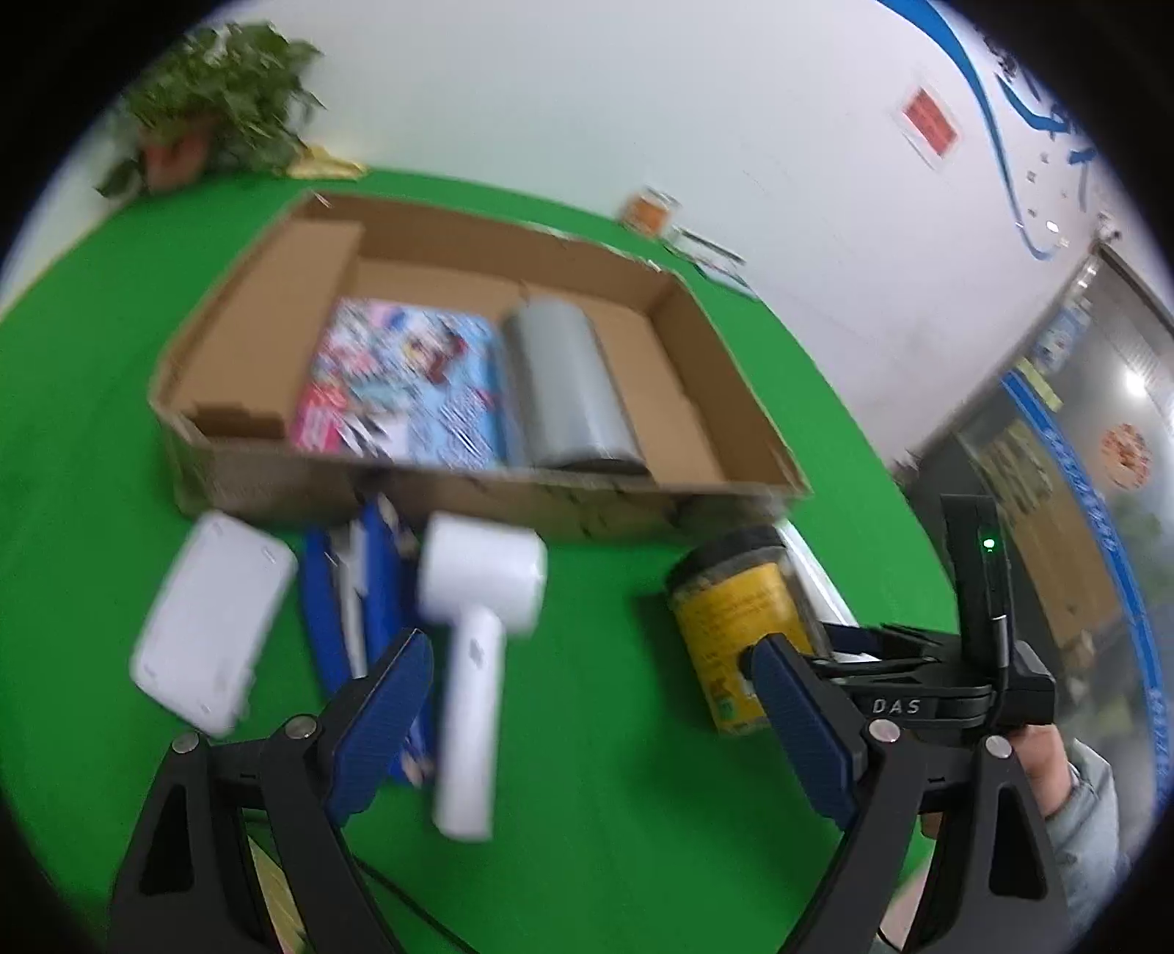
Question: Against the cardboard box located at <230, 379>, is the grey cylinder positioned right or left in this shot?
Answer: right

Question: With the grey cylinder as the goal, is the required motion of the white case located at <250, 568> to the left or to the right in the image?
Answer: right

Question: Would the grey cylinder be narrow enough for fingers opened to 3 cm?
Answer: no

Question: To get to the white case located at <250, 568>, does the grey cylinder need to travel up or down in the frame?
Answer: down

